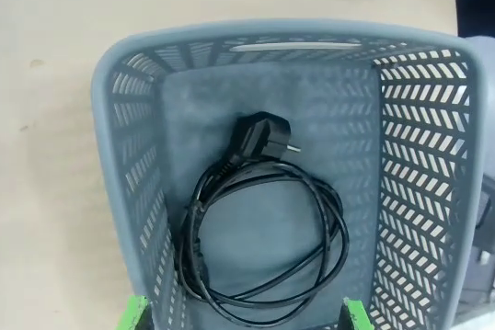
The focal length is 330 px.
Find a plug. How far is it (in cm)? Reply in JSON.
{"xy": [260, 135], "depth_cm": 24.3}
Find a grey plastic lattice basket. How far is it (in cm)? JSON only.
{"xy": [381, 101], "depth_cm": 28.3}
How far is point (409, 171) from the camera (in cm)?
26.5
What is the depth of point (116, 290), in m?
0.300
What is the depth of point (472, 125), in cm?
18.7
